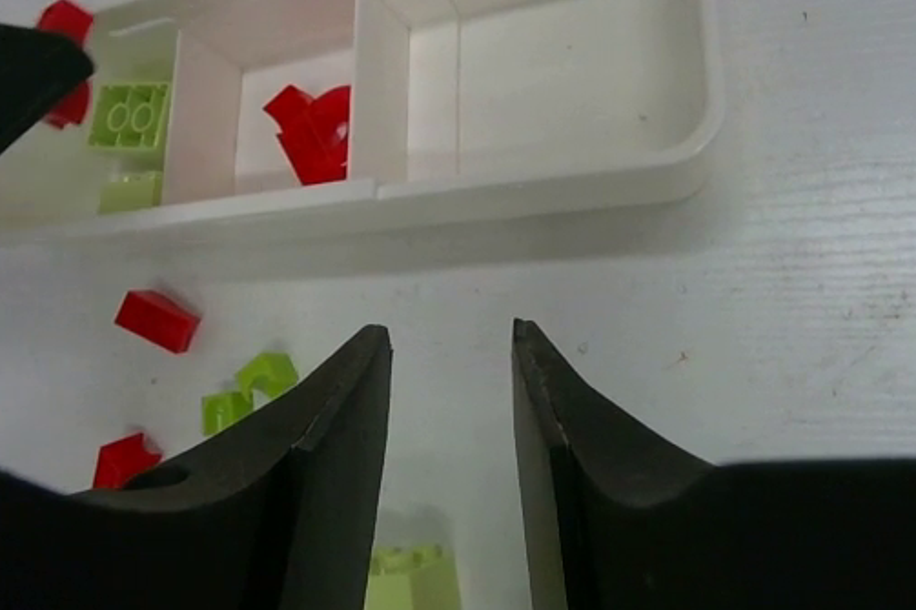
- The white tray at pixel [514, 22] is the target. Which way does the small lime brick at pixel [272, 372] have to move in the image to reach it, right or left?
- Right.
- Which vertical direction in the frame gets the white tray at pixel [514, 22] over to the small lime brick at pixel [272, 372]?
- Down.
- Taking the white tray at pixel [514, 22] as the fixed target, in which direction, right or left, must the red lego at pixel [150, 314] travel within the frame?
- Right.
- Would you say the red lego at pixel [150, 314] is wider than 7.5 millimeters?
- Yes.
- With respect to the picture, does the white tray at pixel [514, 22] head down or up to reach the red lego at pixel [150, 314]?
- Down.
